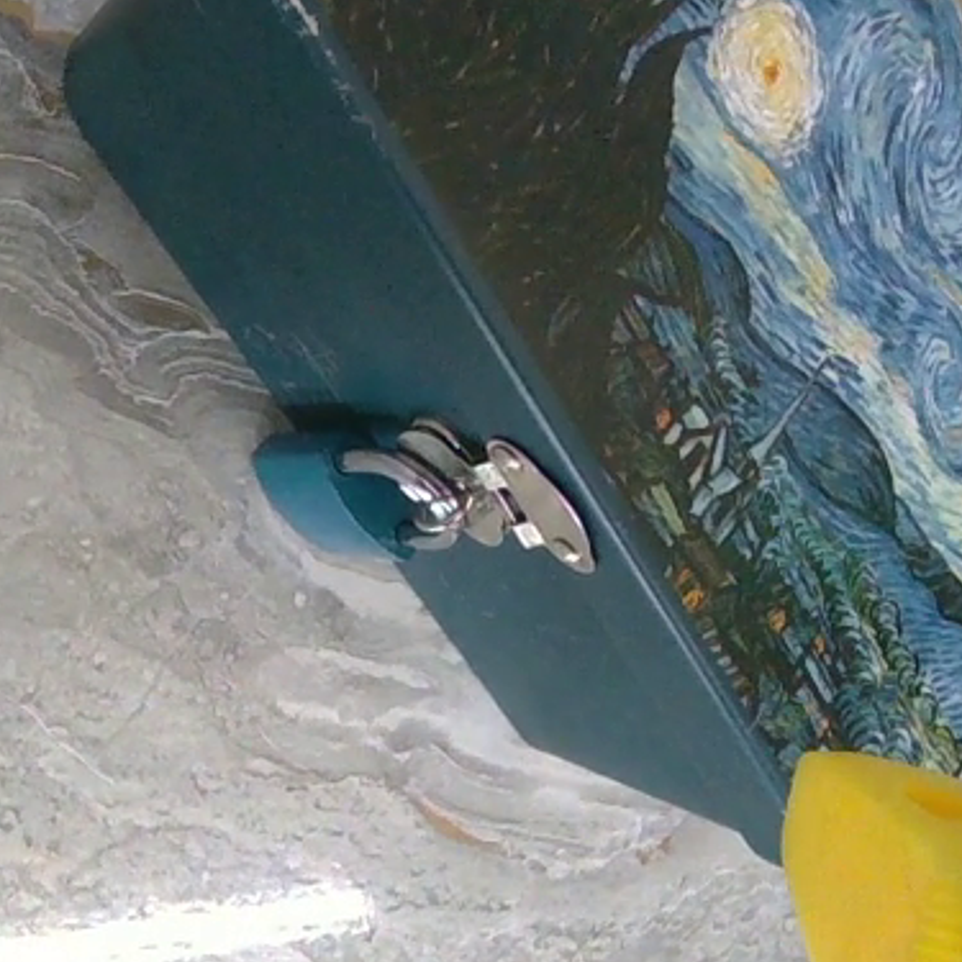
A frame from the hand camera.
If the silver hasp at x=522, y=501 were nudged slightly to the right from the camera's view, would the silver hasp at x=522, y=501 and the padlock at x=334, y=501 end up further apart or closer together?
further apart

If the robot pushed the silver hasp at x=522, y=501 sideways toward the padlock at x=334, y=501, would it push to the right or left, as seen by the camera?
left

